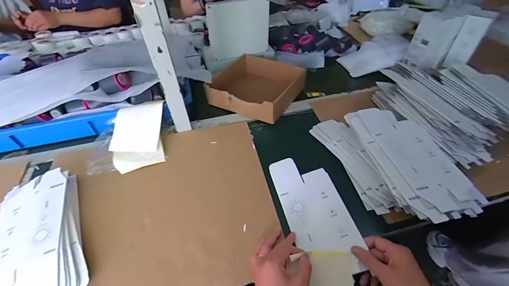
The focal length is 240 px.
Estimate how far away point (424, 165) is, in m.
0.509
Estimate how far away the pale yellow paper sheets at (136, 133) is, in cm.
63.4
